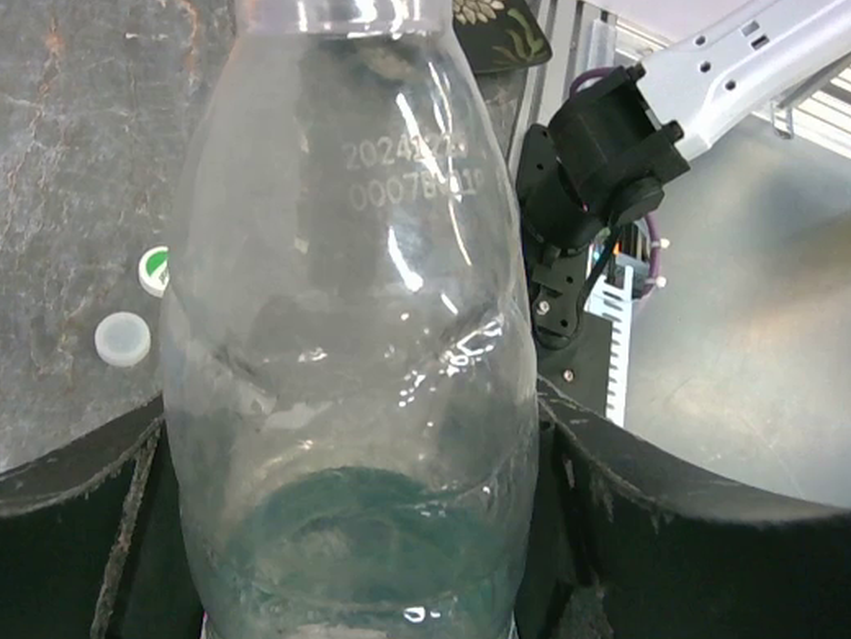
Query: If the bottle at pixel <347, 348> started tipping sideways toward the cap at pixel <121, 336>, which side of the bottle at pixel <347, 348>, right or left as the camera sees it, would need a brace?
Options: right | left
Result: left
Query: To narrow the gap between the bottle at pixel <347, 348> and the cap at pixel <121, 336> by nudging only the cap at pixel <121, 336>, which side of the cap at pixel <121, 336> do you touch, right or left, in the camera's view?
Options: right | left
Result: left
